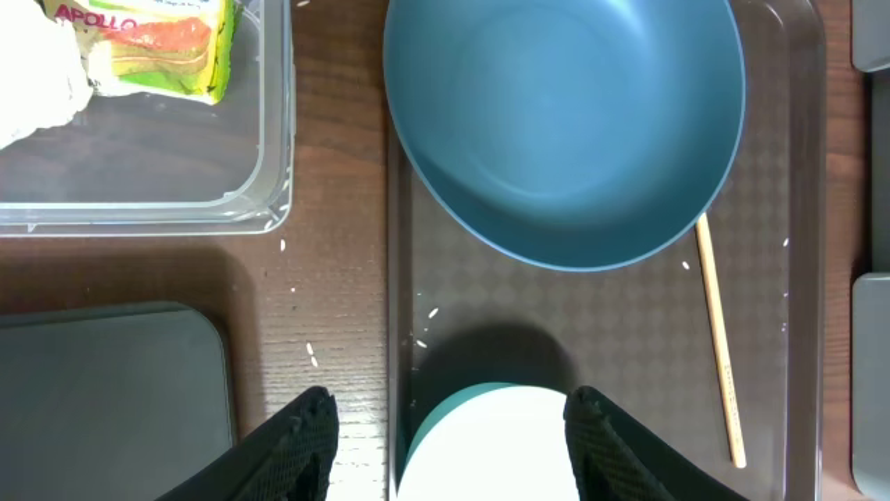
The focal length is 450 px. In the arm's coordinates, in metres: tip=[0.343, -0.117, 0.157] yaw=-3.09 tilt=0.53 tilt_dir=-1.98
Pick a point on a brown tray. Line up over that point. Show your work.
Brown tray: at (533, 326)
Going straight down, the gripper lands at: (371, 314)
Offset right in the image ≈ 0.098 m
Offset up in the image ≈ -0.008 m
Image right, in the arm's axes = (cos(yaw), sin(yaw)) = (cos(-3.09), sin(-3.09)) = (-0.999, -0.052)
Image up, in the arm's axes = (-sin(yaw), cos(yaw)) = (0.052, -0.999)
Move = offset right × image right + offset up × image up = 0.098 × (-0.999, -0.052) + (-0.008) × (0.052, -0.999) = (-0.098, 0.003) m
Target = tip + move = (0.343, -0.117) + (-0.098, 0.003) = (0.245, -0.114) m
Distance to move = √((-0.098)² + 0.003²) = 0.098 m
Lined up before moving (within 0.02 m)? 0.098 ≥ 0.02, so no
